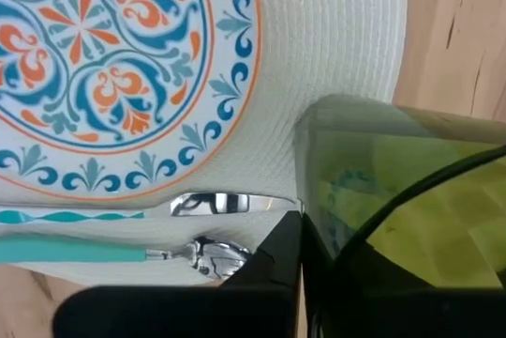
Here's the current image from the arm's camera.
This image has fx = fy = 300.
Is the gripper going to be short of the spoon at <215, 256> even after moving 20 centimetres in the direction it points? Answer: nope
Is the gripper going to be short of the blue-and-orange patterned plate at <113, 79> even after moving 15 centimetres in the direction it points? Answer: nope
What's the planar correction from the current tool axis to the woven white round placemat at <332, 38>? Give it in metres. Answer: It's 0.03 metres to the right and 0.07 metres up.
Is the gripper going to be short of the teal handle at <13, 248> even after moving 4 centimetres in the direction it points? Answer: yep
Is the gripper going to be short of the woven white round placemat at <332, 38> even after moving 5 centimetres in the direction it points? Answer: yep
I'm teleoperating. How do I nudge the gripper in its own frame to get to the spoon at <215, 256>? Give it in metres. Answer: The fingertips will meet the spoon at <215, 256> after a gripper-frame move of 0.05 metres to the left, 0.08 metres down and 0.09 metres forward.
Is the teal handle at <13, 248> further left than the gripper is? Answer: yep
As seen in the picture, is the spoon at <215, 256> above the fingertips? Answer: Nope.
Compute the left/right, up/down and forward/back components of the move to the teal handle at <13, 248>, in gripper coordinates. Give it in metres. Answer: Using the gripper's own axes, the move from the fingertips to the teal handle at <13, 248> is 0.19 metres to the left, 0.07 metres down and 0.08 metres forward.
